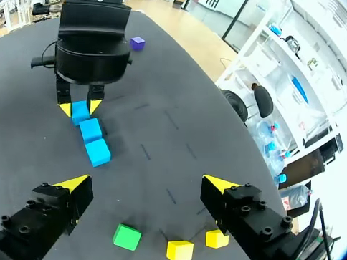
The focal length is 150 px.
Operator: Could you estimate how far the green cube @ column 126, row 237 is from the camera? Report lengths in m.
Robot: 0.156
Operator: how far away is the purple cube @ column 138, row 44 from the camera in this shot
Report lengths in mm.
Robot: 359
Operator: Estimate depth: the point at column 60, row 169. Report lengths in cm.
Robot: 18.3
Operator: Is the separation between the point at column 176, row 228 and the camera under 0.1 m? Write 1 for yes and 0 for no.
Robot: 0
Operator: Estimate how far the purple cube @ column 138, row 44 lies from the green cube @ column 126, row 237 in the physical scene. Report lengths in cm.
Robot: 43.1
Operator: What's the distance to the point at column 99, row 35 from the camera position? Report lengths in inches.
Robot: 4.2
